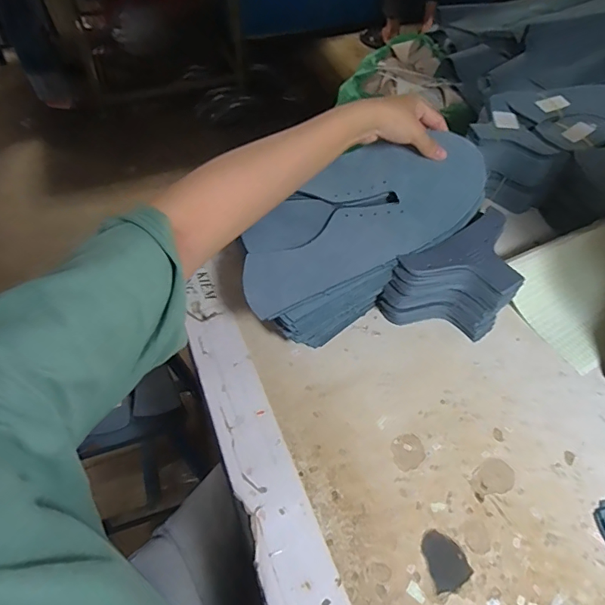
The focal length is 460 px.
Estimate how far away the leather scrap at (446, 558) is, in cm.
37.7
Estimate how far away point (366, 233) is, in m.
0.47
